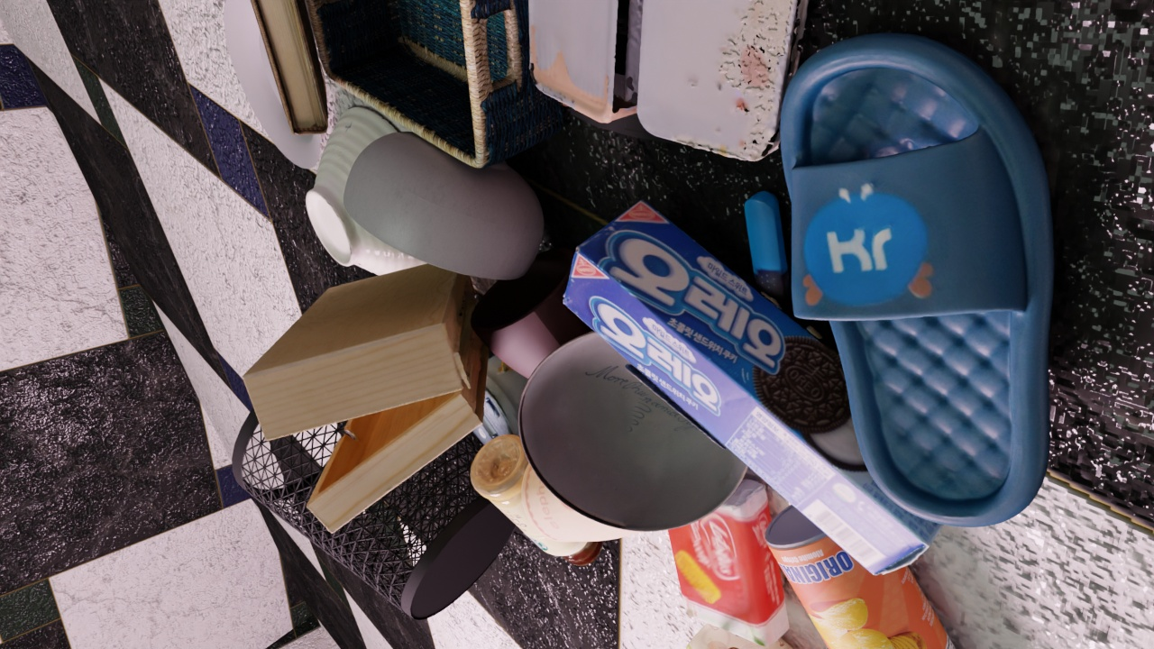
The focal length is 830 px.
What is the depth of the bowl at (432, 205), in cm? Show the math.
Edge pixels: (348, 174), (542, 239)
True span across the view ~ 13.7 cm
Span in the image = sqrt((542 - 348)**2 + (239 - 174)**2) = 205 px
Depth = focal length * true span / span in the image = 830 * 13.7 / 205 = 55.5 cm
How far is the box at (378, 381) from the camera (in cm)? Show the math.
Edge pixels: (265, 437), (471, 285)
True span across the view ~ 19.1 cm
Span in the image = sqrt((471 - 265)**2 + (437 - 285)**2) = 256 px
Depth = focal length * true span / span in the image = 830 * 19.1 / 256 = 61.9 cm
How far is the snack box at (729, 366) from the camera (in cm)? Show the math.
Edge pixels: (588, 239), (935, 535)
True span across the view ~ 24.1 cm
Span in the image = sqrt((935 - 588)**2 + (535 - 239)**2) = 456 px
Depth = focal length * true span / span in the image = 830 * 24.1 / 456 = 43.9 cm
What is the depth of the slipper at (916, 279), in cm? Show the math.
Edge pixels: (904, 33), (944, 525)
True span across the view ~ 20.2 cm
Span in the image = sqrt((944 - 904)**2 + (525 - 33)**2) = 494 px
Depth = focal length * true span / span in the image = 830 * 20.2 / 494 = 33.9 cm
